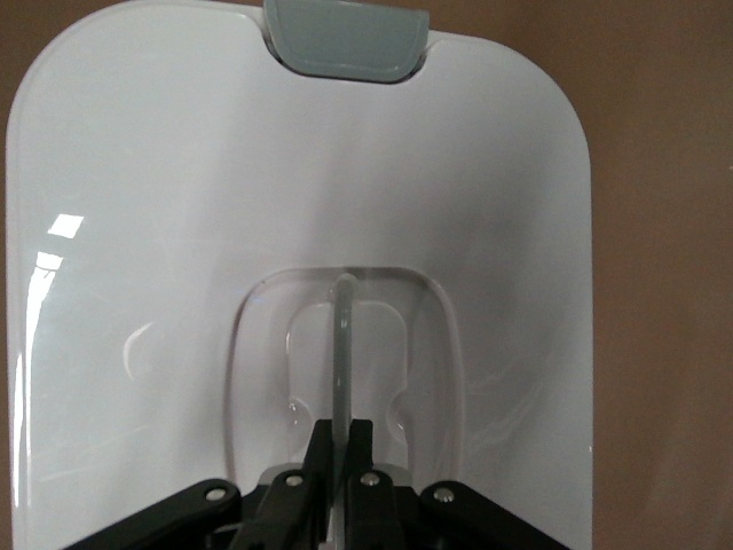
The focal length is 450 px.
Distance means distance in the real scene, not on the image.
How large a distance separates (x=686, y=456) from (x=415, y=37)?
0.459m

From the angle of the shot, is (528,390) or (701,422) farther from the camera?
(701,422)

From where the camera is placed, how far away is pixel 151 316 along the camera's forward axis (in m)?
0.174

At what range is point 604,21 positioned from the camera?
37.5 cm

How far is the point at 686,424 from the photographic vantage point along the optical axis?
0.417 metres

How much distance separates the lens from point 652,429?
408 millimetres

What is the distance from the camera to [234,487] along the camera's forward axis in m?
0.113

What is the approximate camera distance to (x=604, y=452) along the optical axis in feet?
1.304

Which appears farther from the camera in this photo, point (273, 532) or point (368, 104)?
point (368, 104)

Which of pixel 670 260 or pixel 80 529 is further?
pixel 670 260

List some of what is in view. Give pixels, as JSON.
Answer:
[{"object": "clear handle", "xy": [340, 344]}]

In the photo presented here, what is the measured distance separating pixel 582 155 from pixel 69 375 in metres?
0.212

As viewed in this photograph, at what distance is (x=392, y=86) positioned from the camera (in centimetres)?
17.4

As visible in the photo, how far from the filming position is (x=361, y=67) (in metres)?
0.172

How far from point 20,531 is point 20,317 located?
71 millimetres

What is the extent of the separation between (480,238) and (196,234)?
117mm

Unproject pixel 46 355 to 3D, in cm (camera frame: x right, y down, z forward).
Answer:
(-11.4, 2.7, 15.4)

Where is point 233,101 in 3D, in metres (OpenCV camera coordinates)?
(-0.052, -0.068, 0.167)
